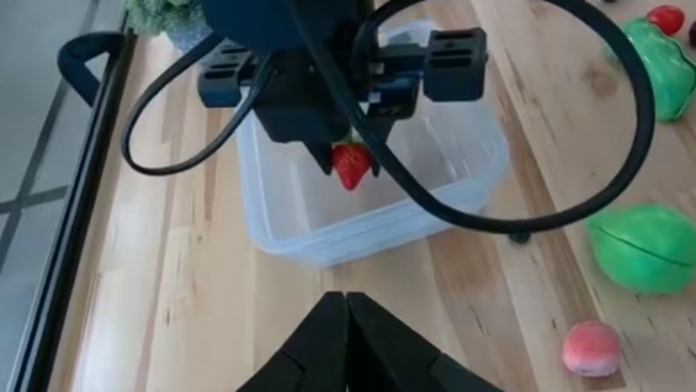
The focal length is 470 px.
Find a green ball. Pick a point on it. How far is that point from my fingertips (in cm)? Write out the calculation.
Where the fingertips would meet: at (353, 317), depth ≈ 11.0 cm
Green ball: at (647, 242), depth ≈ 24.2 cm
Ahead = object depth - fingertip depth = 24.2 - 11.0 = 13.2 cm
Right of the fingertips ≈ 16.5 cm
Down from the fingertips ≈ -1.5 cm
Total distance = √(ahead² + right² + down²) = √(13.2² + 16.5² + (-1.5)²) = 21.2 cm
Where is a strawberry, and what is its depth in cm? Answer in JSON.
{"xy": [350, 152], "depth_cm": 30.4}
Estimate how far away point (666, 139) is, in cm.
31.0
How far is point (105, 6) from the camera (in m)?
3.003
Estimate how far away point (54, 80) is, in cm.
269.1
